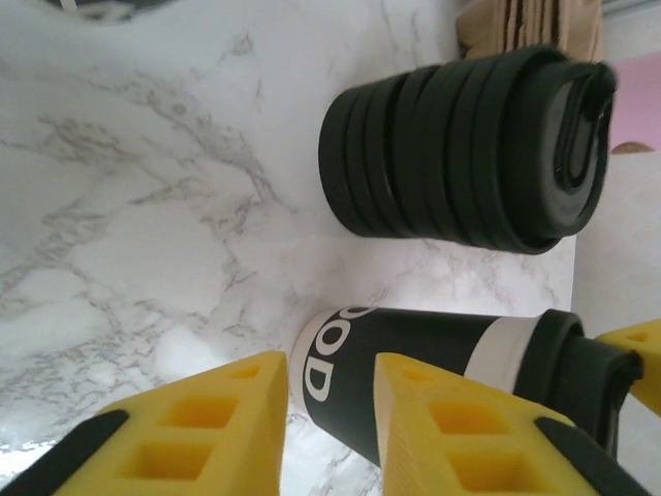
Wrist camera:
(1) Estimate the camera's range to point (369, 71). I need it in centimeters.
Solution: I'd say 24.1 centimeters.
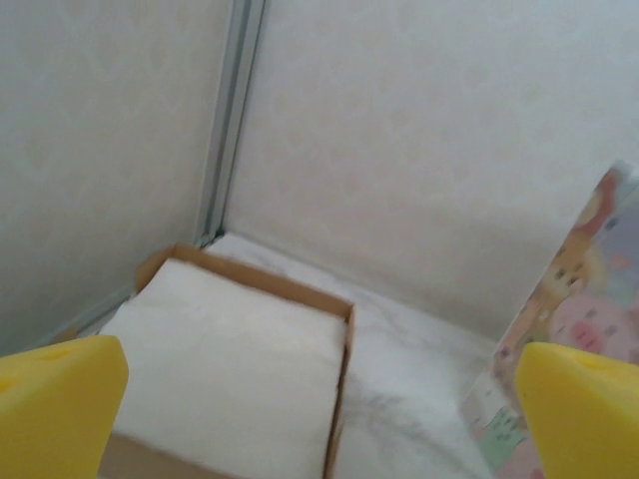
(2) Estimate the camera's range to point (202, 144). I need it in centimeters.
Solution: I'd say 51.7 centimeters.
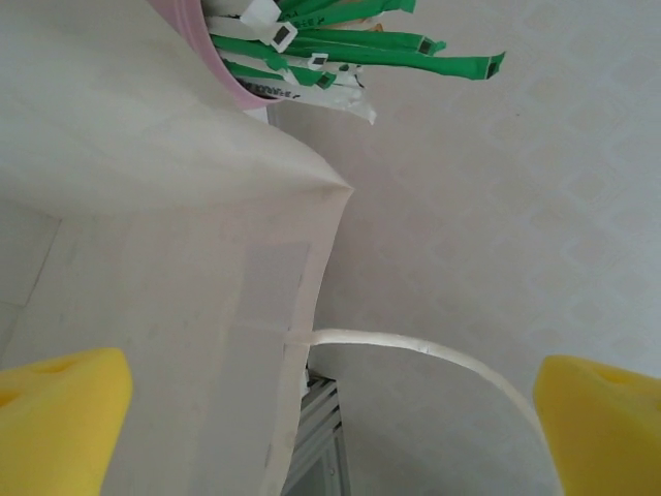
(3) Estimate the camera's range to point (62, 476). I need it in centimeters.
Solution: I'd say 7.3 centimeters.
